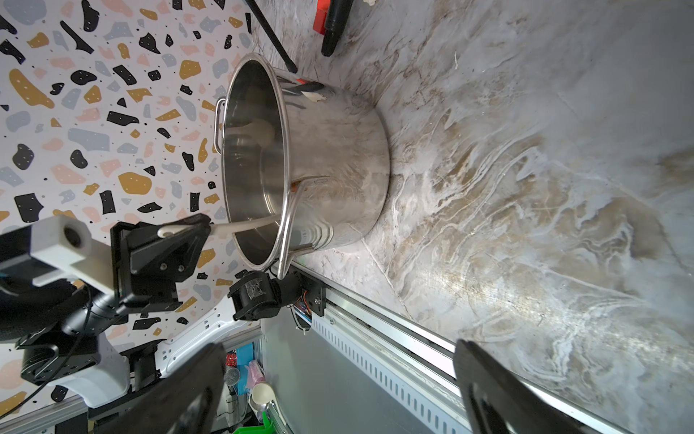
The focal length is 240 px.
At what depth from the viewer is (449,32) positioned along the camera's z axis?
0.27 m

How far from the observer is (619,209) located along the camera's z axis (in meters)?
0.18

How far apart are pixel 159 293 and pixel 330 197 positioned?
0.714 feet

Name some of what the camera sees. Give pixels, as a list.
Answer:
- spoon [244,226]

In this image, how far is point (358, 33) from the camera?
0.38 metres

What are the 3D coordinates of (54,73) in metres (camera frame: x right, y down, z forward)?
(-0.627, -0.288, 0.528)

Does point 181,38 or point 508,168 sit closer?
point 508,168

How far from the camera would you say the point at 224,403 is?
1.20 meters

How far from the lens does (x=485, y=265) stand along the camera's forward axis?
0.860ft

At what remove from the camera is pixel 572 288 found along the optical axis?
0.685 ft

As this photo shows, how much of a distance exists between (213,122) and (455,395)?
0.81 metres

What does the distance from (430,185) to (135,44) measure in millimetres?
775

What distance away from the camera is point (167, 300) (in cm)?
27.7

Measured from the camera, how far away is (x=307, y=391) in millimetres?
610

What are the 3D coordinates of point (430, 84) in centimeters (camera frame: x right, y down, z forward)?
(10.7, -14.8, 29.4)

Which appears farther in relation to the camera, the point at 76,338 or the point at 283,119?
the point at 76,338

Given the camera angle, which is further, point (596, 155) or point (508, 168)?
point (508, 168)

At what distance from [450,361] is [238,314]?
369 mm
